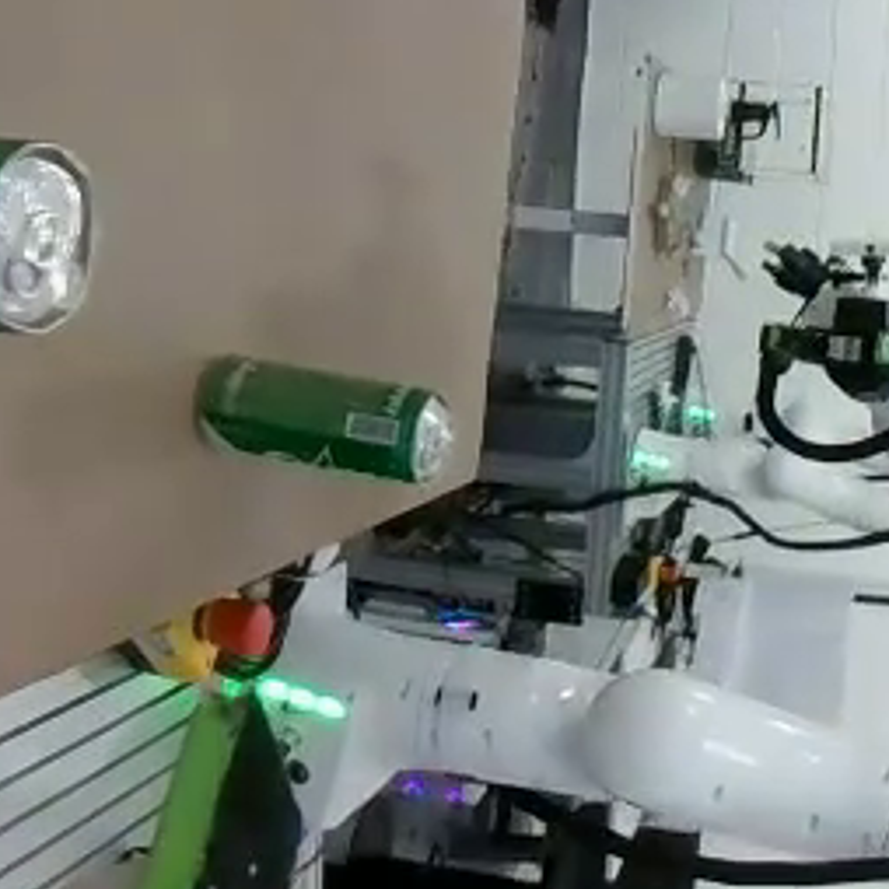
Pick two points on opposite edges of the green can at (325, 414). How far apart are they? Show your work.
True size: about 4.8 cm
Edges: (316, 467), (332, 377)
Apparent size = sqrt((332 - 316)^2 + (467 - 377)^2) = 91 px
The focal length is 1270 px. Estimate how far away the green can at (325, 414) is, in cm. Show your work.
Depth = focal length * true size / apparent size = 1270 * 4.8 / 91 = 67.0 cm
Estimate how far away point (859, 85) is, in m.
4.51
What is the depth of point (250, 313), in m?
0.72
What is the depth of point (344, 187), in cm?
82.6
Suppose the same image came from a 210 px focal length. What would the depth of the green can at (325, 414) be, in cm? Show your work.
Depth = focal length * true size / apparent size = 210 * 4.8 / 91 = 11.1 cm
